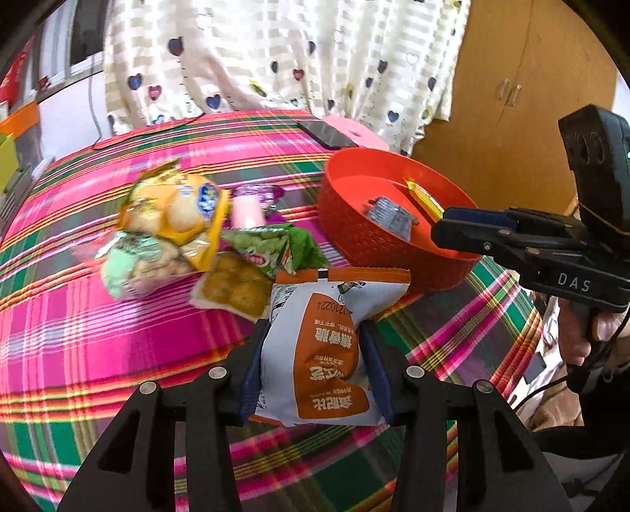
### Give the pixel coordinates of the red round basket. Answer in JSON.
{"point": [378, 252]}

